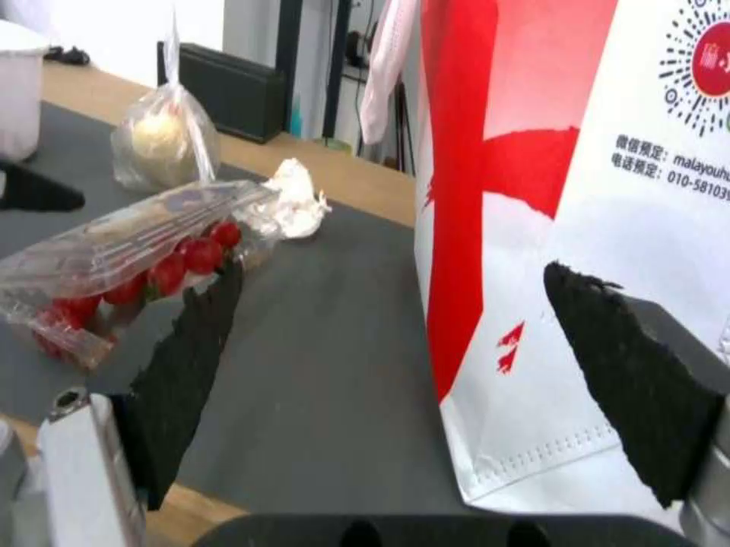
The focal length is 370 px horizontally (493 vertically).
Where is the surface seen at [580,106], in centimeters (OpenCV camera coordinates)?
(9.9, -5.7, 16.8)

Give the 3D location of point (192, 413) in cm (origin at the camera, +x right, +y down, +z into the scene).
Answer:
(-4.4, 2.7, 9.3)

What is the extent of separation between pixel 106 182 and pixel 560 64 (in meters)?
0.47

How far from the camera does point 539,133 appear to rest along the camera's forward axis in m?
0.18

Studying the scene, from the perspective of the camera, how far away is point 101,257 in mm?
244

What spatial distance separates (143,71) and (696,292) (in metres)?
1.02

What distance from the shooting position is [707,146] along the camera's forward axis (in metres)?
0.15

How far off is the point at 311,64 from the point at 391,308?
122.8 centimetres

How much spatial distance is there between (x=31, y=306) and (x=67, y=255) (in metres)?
0.03

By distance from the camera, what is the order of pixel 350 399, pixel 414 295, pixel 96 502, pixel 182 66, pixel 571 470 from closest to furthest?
pixel 96 502 → pixel 571 470 → pixel 350 399 → pixel 414 295 → pixel 182 66

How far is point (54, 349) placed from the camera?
23.3 centimetres

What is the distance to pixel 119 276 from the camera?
0.808 feet

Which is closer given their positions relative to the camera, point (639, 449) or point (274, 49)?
point (639, 449)

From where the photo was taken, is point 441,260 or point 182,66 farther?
point 182,66

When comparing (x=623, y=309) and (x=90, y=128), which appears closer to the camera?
(x=623, y=309)

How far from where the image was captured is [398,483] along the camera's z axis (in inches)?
9.14

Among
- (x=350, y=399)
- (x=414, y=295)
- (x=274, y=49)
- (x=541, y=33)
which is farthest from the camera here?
(x=274, y=49)

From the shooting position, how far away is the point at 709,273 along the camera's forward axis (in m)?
0.16

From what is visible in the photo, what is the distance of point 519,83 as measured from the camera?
18.7 centimetres

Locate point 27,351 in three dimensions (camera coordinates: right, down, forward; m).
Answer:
(-0.220, 0.039, 0.237)

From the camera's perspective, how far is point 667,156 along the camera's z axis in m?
0.16

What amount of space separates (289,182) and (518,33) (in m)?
0.31

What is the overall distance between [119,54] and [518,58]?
97.3 centimetres
